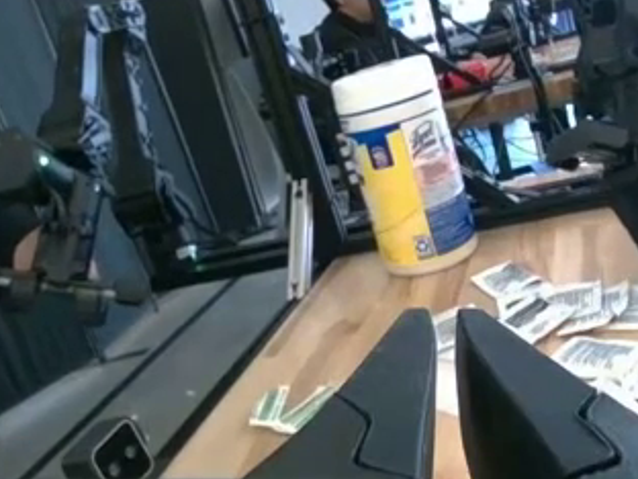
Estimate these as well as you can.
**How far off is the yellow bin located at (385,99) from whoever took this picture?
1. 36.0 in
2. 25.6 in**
2

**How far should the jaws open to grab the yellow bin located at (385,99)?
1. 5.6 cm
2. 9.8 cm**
2

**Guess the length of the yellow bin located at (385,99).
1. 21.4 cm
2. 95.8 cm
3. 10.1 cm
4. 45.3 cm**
1

